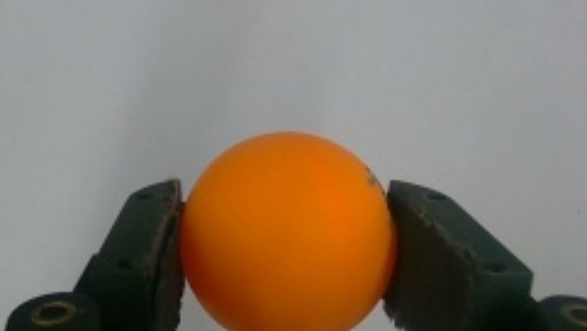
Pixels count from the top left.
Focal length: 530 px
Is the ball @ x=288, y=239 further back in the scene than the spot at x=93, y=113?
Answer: No.
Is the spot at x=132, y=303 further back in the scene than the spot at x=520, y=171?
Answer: No.
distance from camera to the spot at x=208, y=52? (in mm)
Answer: Estimated at 324 mm.
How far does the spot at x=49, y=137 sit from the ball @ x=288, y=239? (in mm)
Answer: About 293 mm, straight-line.
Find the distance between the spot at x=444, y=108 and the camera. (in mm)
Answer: Roughly 294 mm.
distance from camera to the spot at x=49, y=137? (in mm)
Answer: It's roughly 323 mm from the lens.
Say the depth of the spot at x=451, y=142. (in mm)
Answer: About 288 mm.
